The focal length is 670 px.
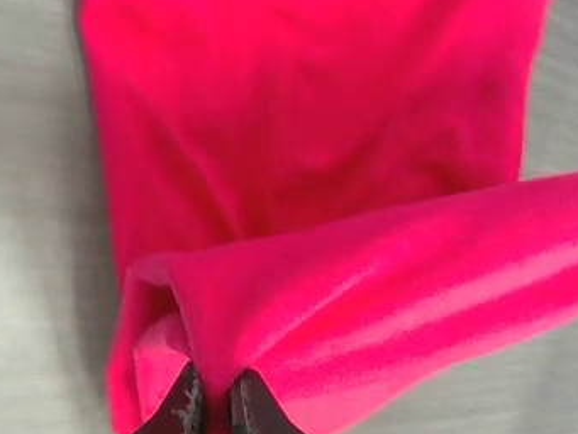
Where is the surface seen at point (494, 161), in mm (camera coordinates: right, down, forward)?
(102, -27, 349)

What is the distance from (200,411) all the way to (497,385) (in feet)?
1.220

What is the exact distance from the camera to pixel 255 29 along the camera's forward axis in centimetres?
26.1

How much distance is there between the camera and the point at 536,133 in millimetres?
382

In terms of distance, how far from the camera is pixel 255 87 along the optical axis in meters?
0.269

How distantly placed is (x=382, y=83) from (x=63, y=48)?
139mm

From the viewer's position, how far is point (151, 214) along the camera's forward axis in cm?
25.4

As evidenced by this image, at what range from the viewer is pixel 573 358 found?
1.625 ft

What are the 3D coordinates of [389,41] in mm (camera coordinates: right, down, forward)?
(42, -74, 300)

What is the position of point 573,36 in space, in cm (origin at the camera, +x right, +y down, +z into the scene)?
(14.8, -9.3, 37.3)

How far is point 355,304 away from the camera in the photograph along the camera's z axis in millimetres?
167

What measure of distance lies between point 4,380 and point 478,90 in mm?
252

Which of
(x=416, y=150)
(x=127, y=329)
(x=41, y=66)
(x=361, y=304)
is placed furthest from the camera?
(x=416, y=150)

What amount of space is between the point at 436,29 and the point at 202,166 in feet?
0.410

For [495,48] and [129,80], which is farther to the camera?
[495,48]

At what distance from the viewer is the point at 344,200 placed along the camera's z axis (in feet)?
0.993

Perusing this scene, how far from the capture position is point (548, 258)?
0.663 feet

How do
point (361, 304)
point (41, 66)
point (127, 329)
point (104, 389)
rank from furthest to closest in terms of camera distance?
1. point (104, 389)
2. point (127, 329)
3. point (41, 66)
4. point (361, 304)

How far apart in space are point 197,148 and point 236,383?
14.7cm

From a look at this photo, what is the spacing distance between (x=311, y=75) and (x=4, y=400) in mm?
180

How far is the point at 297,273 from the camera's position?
15.2 centimetres

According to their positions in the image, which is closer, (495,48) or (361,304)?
(361,304)
